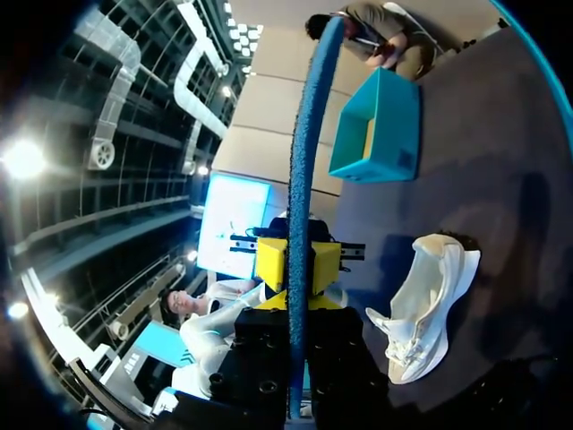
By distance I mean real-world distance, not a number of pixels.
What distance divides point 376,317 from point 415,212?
285mm

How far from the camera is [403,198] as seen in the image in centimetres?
44.4

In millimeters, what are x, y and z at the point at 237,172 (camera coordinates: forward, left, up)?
(1919, 667, 517)

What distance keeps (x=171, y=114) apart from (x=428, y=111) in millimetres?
5916

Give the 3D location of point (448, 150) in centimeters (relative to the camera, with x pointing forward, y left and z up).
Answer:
(28.9, -31.7, 15.0)

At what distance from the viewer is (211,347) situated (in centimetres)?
39.0

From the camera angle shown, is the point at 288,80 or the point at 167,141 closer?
the point at 288,80

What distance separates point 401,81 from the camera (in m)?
0.36

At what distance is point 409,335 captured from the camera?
0.19 metres

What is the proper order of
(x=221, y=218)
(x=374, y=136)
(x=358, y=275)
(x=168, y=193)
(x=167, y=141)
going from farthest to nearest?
(x=168, y=193) → (x=167, y=141) → (x=221, y=218) → (x=358, y=275) → (x=374, y=136)

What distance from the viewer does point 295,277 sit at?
0.217 ft

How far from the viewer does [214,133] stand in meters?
5.63

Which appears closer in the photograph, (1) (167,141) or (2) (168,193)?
(1) (167,141)

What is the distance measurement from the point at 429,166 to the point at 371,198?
286 millimetres

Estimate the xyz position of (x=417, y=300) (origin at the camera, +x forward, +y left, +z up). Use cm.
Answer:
(24.3, -19.3, -13.1)

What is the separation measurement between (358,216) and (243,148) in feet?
5.73

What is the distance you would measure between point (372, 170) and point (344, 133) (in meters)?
0.34

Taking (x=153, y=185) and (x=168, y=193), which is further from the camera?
(x=168, y=193)

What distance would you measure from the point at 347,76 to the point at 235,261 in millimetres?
2674

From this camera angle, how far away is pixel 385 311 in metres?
0.41

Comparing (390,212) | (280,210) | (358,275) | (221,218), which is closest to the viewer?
(390,212)

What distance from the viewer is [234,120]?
2.01 m

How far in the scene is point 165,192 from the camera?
15.739 ft
